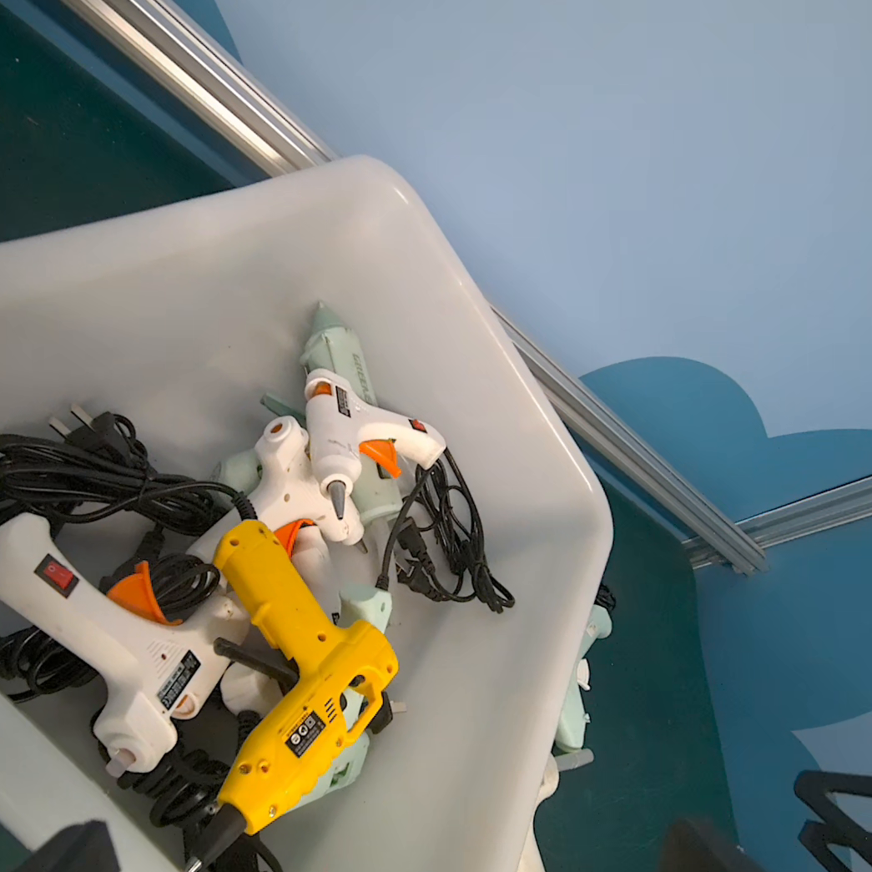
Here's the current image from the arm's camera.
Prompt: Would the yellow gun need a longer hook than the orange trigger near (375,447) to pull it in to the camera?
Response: no

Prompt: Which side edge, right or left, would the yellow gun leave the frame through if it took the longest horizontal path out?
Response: right

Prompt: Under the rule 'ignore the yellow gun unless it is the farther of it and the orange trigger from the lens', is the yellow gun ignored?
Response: yes

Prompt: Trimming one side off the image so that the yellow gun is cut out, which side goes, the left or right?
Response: left

